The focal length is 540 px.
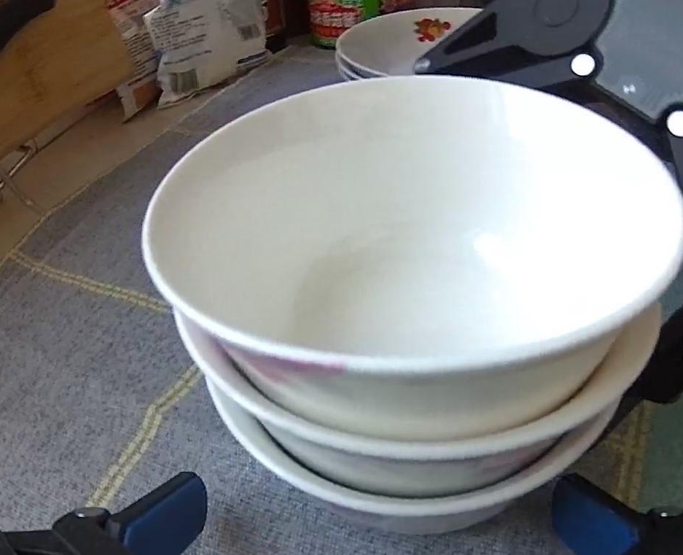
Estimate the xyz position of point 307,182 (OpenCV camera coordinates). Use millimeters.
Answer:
(-10, -27, 151)

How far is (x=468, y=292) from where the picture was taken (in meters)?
0.152

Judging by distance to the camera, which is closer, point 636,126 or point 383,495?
point 383,495

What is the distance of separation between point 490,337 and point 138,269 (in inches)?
6.84

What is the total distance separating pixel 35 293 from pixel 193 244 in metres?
0.177

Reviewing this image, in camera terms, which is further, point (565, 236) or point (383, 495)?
point (565, 236)

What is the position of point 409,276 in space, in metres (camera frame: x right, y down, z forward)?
(0.020, -0.001, 0.158)

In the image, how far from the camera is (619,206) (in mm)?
114

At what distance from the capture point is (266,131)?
144 millimetres

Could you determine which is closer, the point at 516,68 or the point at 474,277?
the point at 474,277

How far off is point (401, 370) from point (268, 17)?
478mm

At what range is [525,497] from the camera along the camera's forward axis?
140 millimetres

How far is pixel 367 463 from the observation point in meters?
0.086

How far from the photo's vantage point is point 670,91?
0.125 m

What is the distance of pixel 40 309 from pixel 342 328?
0.171m

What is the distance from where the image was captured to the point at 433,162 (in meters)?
0.154

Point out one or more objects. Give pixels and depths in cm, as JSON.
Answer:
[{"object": "grey checked mat", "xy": [60, 370], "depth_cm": 20.1}]

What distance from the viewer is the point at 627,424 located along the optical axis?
15.6 cm
